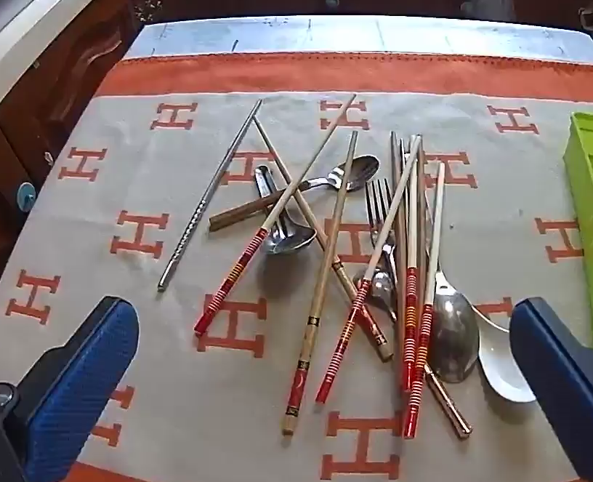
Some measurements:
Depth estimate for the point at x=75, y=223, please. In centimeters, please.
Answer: Roughly 36.6 cm from the viewpoint.
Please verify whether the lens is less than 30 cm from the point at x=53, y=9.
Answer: No.
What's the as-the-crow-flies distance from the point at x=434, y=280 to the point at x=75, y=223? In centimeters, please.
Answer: Around 30.1 cm, point to point.
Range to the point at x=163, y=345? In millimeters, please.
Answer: 300 mm.
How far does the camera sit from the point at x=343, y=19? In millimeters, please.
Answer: The camera is 543 mm from the point at x=343, y=19.
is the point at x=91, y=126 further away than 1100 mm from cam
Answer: No.
